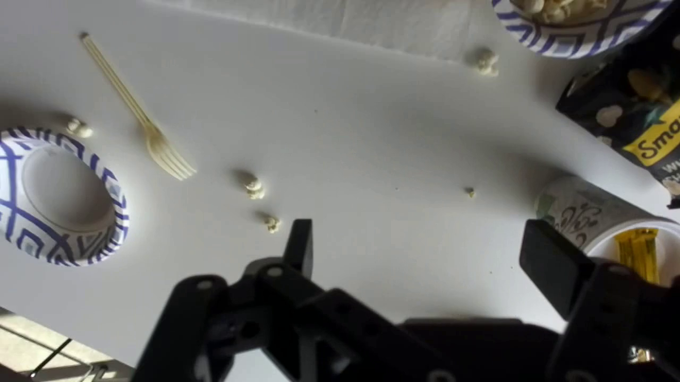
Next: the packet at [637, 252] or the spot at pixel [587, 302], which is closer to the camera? the spot at pixel [587, 302]
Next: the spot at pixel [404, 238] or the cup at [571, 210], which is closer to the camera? the cup at [571, 210]
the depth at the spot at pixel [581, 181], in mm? 371 millimetres
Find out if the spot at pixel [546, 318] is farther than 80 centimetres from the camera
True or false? false
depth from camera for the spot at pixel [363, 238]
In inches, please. 16.8 inches
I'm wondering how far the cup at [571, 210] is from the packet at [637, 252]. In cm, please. 5.5 centimetres
